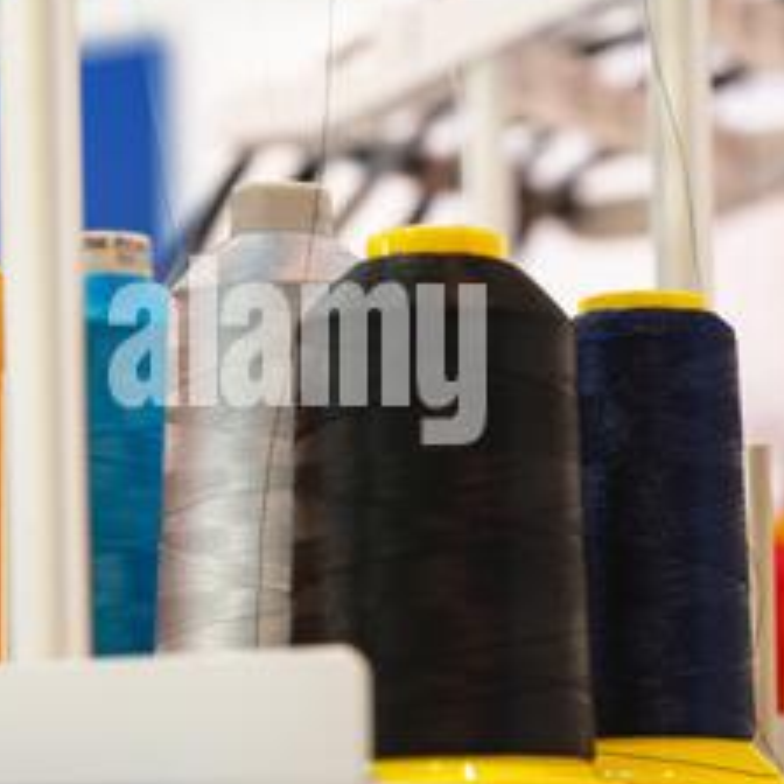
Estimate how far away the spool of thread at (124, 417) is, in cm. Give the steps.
Opposite edges: (124, 231), (135, 654)
True span ≈ 13.1 cm
Span in the image = √((135 - 124)² + (654 - 231)²) = 423 px
Focal length ≈ 4760 px
Distance from the camera = focal length · true span / span in the image = 4760 · 13.1 / 423 = 147.4 cm
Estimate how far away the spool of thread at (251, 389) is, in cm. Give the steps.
Opposite edges: (271, 182), (204, 650)
True span ≈ 13.9 cm
Span in the image = √((271 - 204)² + (650 - 182)²) = 473 px
Distance from the camera = focal length · true span / span in the image = 4760 · 13.9 / 473 = 139.9 cm
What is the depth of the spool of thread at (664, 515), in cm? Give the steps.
Opposite edges: (653, 290), (673, 738)
True span ≈ 13.6 cm
Span in the image = √((673 - 653)² + (738 - 290)²) = 448 px
Distance from the camera = focal length · true span / span in the image = 4760 · 13.6 / 448 = 144.5 cm
